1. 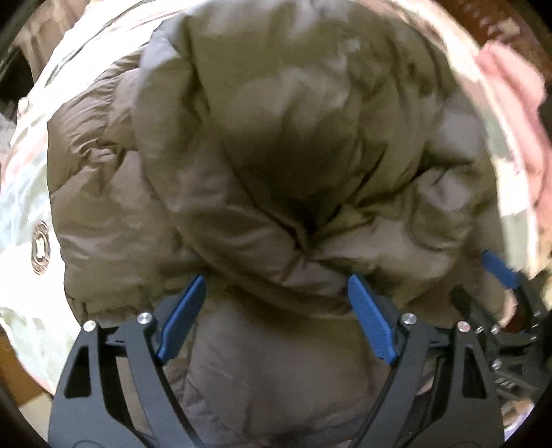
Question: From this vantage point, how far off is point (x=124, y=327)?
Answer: 6.2 cm.

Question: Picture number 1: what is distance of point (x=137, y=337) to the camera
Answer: 5.9 cm.

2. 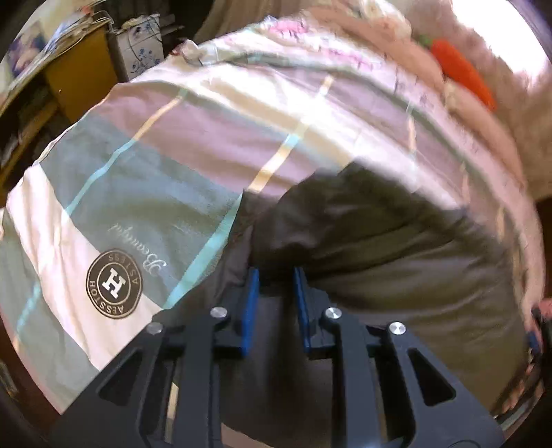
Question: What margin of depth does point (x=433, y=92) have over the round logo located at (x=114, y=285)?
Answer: 36.8 cm.

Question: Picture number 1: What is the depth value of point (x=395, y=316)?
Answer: 7.7 cm.

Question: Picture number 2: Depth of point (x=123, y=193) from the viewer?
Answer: 21.2 cm.

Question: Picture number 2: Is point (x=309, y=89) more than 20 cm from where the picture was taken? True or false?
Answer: True.

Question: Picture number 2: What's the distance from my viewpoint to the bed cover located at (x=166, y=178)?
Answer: 22.9 cm.

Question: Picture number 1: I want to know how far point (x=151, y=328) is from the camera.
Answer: 6.7 cm.

